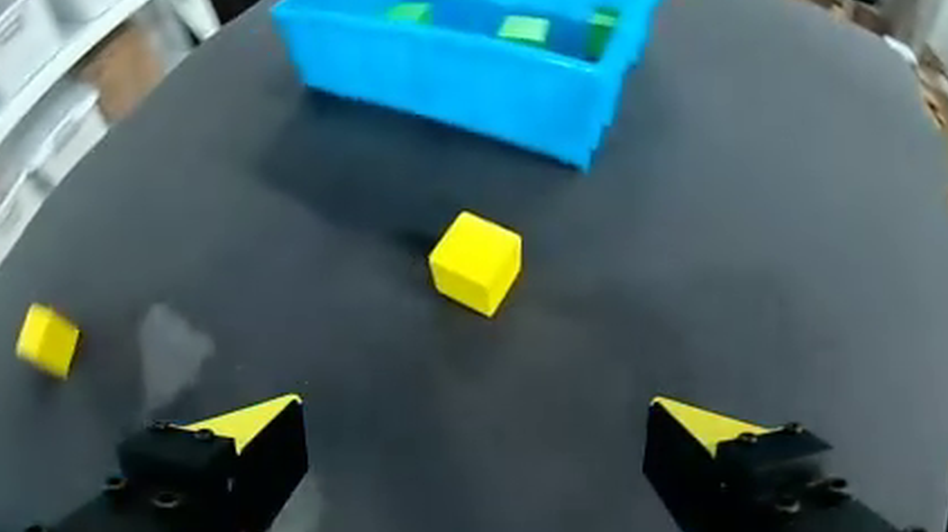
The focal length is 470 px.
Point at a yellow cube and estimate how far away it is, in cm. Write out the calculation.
Location: (475, 263)
Edge pixels: (456, 301), (495, 222)
Size in pixels = √((495 - 456)² + (301 - 222)²) = 88 px
Actual size ≈ 4.0 cm
Depth = focal length · actual size / size in pixels = 470 · 4.0 / 88 = 21.4 cm
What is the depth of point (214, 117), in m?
0.33
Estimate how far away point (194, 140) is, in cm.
31.3
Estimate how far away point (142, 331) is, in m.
0.22
